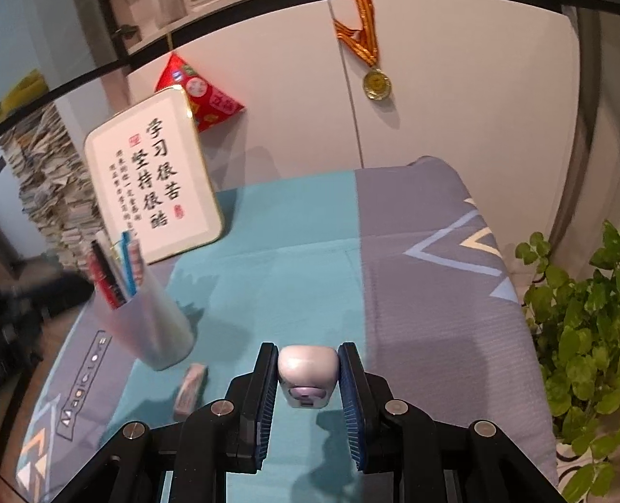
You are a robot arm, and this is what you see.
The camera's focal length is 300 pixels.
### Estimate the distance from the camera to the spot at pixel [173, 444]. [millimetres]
Roughly 61 millimeters.

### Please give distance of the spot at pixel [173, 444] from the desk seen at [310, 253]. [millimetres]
Roughly 289 millimeters.

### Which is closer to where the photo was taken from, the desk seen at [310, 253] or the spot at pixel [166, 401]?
The spot at pixel [166, 401].

